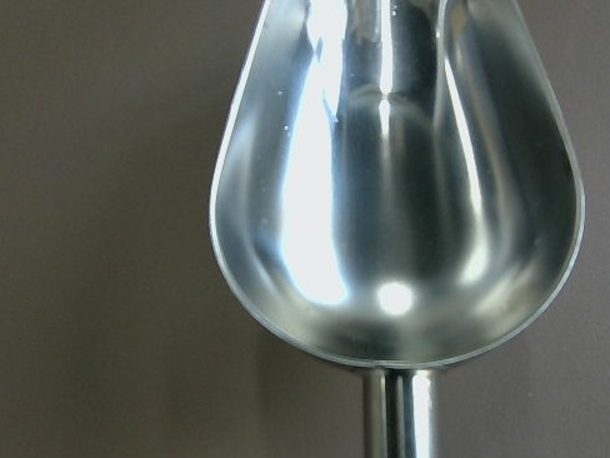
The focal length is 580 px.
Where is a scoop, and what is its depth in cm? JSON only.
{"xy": [428, 88], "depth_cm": 19.3}
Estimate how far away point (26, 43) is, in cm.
24.1
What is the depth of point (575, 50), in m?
0.223
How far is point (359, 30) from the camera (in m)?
0.193
